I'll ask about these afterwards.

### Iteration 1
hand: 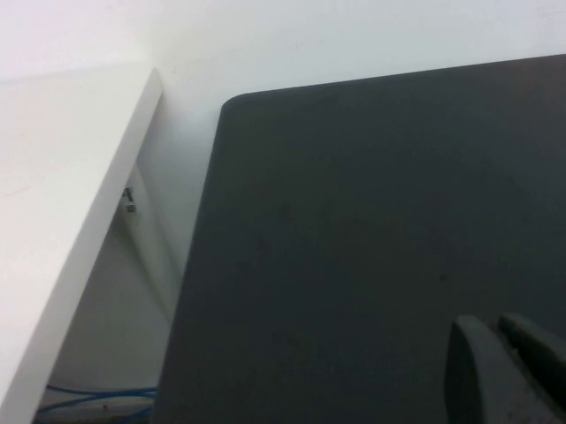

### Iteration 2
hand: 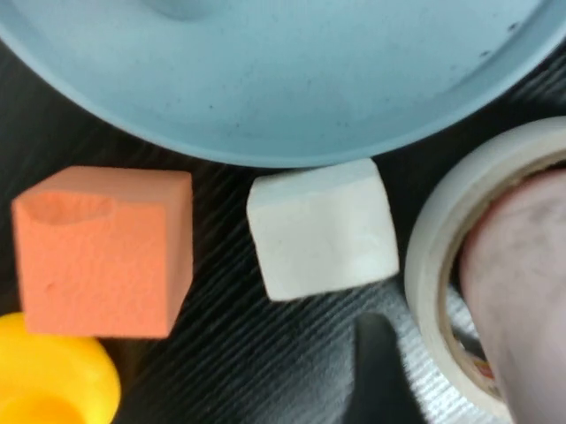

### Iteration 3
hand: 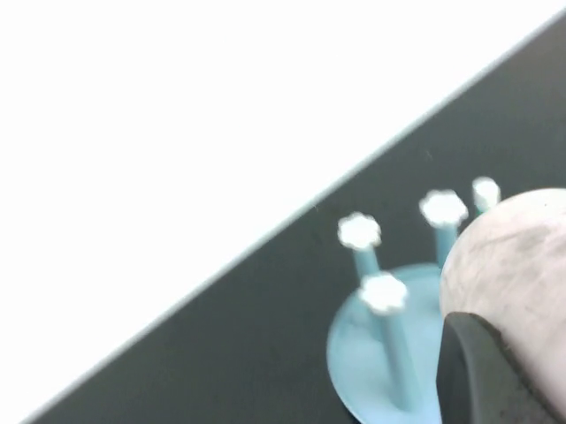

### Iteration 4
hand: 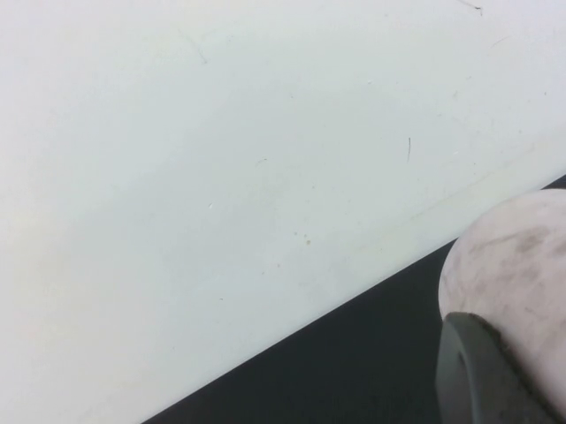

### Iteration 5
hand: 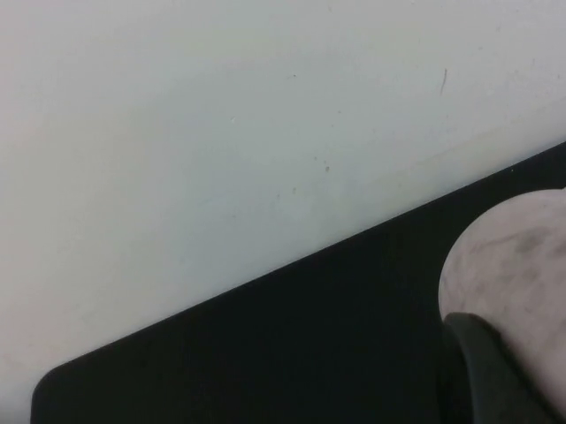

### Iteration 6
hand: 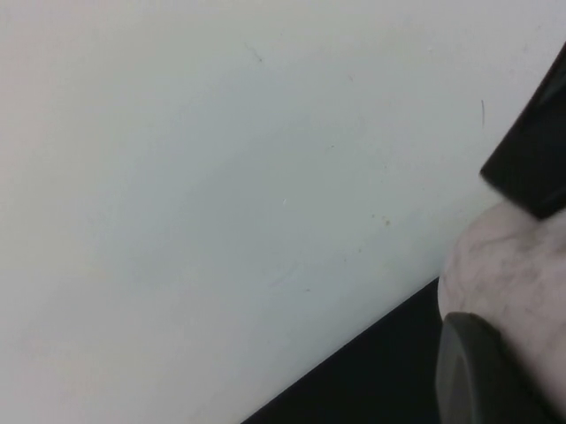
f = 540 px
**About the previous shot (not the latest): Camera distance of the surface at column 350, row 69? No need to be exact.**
Depth: 53 centimetres.

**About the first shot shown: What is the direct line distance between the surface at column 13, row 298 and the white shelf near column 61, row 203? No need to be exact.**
Looks like 11 centimetres.

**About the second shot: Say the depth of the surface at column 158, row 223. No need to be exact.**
Looks like 13 centimetres.

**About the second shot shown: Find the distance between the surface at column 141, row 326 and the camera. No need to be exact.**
That's 13 centimetres.

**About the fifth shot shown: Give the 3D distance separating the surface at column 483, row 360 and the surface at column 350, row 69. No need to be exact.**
About 47 centimetres, straight-line.

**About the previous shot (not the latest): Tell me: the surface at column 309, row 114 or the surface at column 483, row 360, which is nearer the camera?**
The surface at column 483, row 360 is nearer.

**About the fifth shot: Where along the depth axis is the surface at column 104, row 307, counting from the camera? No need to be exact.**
About 58 centimetres.

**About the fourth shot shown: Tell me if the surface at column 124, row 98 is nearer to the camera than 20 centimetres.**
No.

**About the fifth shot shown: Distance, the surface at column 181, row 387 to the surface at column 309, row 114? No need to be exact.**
The distance is about 30 centimetres.

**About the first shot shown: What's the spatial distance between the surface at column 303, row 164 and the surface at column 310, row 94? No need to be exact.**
Best guess: 15 centimetres.

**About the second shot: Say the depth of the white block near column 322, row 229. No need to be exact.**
Approximately 14 centimetres.

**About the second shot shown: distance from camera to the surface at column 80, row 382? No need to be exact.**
16 centimetres.

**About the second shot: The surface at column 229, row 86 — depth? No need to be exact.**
Looks like 15 centimetres.

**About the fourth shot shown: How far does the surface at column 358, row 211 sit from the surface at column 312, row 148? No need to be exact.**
Roughly 10 centimetres.

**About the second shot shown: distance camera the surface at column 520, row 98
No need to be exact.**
It's about 16 centimetres away.

